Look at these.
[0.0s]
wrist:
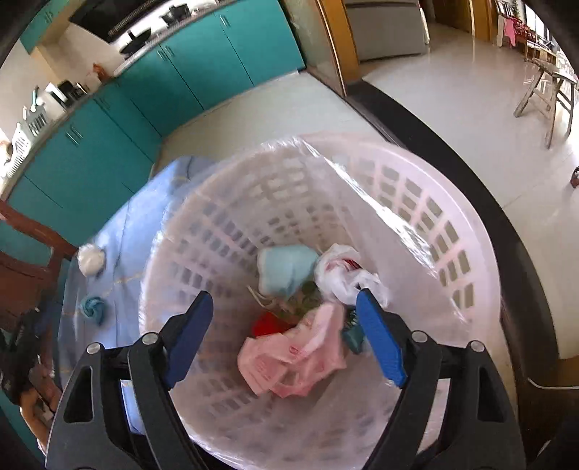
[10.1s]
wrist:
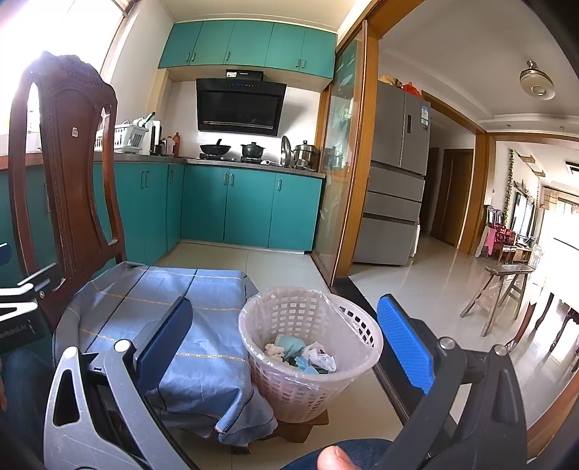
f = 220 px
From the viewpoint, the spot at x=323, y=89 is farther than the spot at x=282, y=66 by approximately 0.427 meters.
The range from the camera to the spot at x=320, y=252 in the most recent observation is 1.927 meters.
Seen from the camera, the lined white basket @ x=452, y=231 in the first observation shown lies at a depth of 0.124 meters.
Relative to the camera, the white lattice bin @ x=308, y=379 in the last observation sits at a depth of 0.268 meters.
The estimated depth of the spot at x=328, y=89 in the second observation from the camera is 2.015 meters.
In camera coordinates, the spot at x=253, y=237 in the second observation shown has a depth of 2.052 meters.
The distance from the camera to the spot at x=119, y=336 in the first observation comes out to 0.226 meters.
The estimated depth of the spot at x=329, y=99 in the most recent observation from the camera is 1.952 meters.
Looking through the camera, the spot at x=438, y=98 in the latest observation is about 2.353 meters away.
